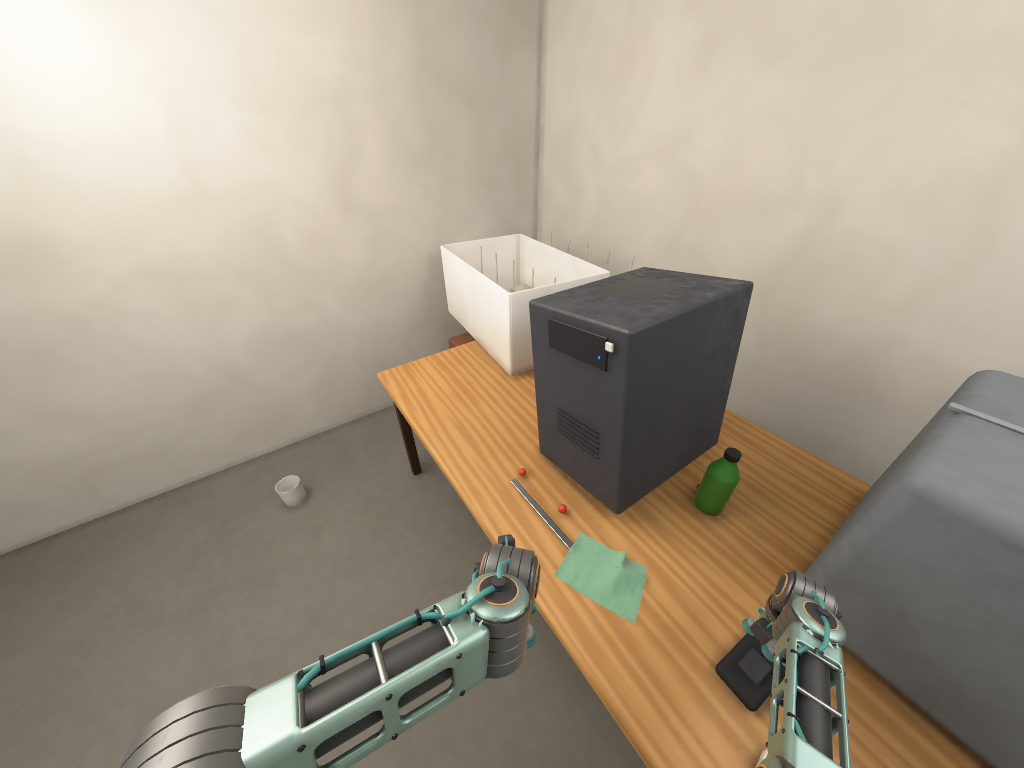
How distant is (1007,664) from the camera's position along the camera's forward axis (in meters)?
0.591

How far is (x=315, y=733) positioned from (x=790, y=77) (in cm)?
206.9

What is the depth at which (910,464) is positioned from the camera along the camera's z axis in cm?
65.5

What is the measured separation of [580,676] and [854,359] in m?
1.638

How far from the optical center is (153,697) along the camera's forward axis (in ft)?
4.386

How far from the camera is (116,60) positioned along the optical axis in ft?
4.304

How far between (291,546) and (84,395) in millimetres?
1193

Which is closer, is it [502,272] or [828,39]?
[828,39]

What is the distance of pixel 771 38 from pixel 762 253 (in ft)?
2.454

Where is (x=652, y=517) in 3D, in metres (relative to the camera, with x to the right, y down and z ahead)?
(0.434, 0.413, 1.109)

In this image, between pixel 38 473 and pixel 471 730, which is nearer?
pixel 471 730

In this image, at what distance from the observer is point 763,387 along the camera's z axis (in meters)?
1.750

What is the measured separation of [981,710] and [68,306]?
9.896 ft

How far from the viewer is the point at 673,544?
1037mm

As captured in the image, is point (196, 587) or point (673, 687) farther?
point (196, 587)

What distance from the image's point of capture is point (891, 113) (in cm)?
113.6

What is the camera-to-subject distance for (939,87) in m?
1.047

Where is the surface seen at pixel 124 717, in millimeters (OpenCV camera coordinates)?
(-1396, 1202, 1293)

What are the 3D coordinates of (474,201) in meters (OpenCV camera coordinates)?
(-0.244, -1.188, 2.335)

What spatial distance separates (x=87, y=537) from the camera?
1.870 metres

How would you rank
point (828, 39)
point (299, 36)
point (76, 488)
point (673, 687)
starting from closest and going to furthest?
point (673, 687) → point (828, 39) → point (299, 36) → point (76, 488)

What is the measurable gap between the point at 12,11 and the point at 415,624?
88.11 inches

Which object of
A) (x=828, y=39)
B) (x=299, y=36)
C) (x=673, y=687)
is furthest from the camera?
(x=299, y=36)
